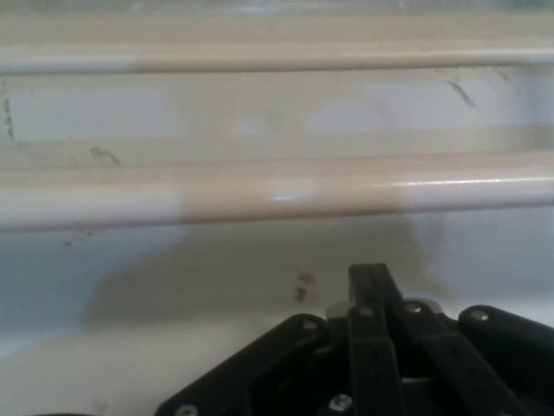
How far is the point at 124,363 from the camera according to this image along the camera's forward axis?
0.230m

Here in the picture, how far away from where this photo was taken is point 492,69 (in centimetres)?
30.9

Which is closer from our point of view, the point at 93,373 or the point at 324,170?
the point at 324,170

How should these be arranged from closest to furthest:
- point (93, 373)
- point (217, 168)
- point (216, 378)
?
1. point (216, 378)
2. point (217, 168)
3. point (93, 373)

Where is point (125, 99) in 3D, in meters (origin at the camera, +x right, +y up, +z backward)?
(-0.082, 0.058, -0.284)

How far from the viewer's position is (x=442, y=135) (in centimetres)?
28.8

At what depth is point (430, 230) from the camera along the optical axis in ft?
0.874

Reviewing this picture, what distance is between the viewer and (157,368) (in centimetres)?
23.0

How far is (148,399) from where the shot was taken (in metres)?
0.225

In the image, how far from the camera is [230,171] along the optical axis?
0.514 feet

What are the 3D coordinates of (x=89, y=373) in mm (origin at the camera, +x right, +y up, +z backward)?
(-81, -72, -227)

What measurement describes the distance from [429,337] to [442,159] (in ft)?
0.216

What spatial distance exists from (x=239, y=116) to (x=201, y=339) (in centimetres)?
12.0

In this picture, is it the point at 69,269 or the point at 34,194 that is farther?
the point at 69,269

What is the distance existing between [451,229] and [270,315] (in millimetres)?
103

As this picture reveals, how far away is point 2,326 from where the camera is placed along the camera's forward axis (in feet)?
0.765

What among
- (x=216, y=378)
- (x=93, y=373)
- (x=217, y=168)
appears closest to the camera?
(x=216, y=378)

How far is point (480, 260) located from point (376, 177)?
0.428 feet

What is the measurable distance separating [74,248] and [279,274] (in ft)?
0.321

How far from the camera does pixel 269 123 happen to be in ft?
0.932

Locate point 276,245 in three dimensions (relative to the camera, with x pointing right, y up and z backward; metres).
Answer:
(-0.001, -0.019, -0.257)

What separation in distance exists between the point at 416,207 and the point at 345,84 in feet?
0.503

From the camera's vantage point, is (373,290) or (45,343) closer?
(373,290)
